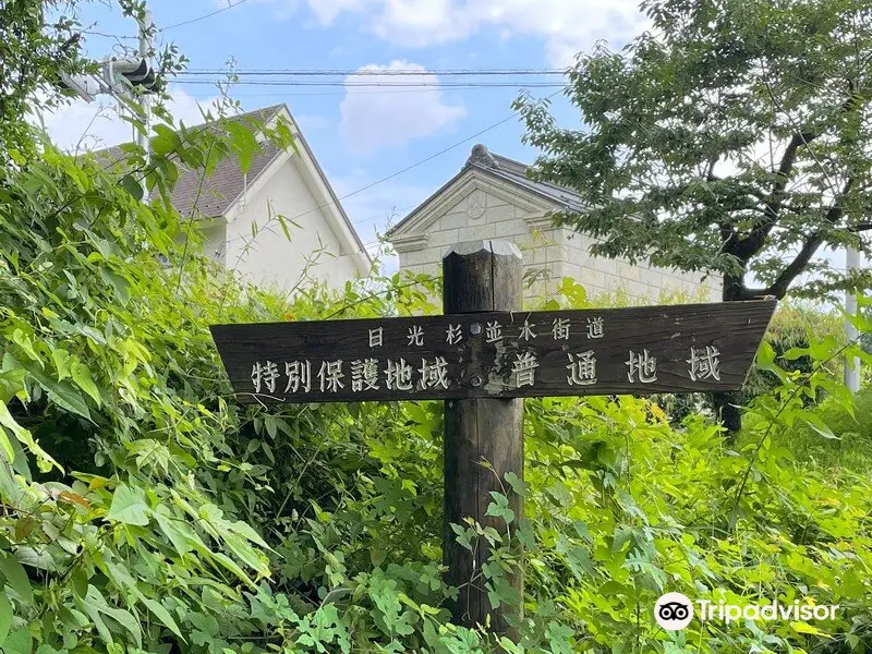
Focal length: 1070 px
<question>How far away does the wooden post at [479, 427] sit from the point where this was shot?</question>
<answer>Roughly 209.7 centimetres</answer>
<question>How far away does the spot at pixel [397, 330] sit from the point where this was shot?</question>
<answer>Roughly 214.8 centimetres</answer>
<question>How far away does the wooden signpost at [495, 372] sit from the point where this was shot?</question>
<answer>Roughly 208.9 centimetres</answer>
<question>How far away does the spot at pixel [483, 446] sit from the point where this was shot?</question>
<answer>Roughly 209.1 centimetres</answer>
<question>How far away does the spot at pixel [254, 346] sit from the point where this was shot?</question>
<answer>Roughly 221.6 centimetres</answer>
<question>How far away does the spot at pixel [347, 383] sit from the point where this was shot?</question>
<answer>Roughly 217.2 centimetres</answer>
